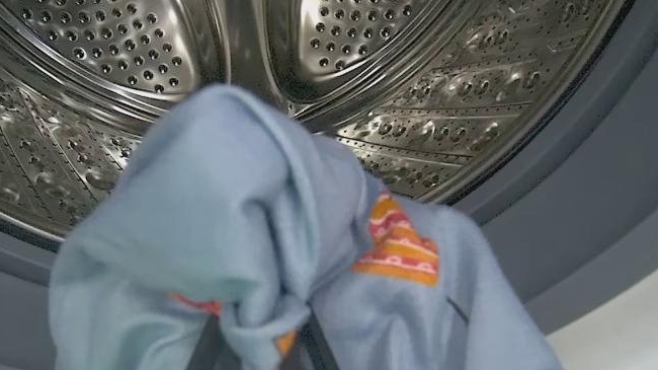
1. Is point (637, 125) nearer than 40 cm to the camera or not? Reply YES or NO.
YES
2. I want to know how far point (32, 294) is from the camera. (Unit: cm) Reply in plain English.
About 20.0 cm from the camera.
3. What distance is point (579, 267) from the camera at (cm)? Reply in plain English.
That's 17.6 cm.
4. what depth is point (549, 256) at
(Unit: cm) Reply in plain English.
18.4 cm.
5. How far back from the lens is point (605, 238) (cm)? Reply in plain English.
Roughly 17.0 cm from the viewpoint.
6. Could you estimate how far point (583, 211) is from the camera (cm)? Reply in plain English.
I'd say 17.7 cm.
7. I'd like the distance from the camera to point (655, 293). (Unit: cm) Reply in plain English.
Its depth is about 20.0 cm.
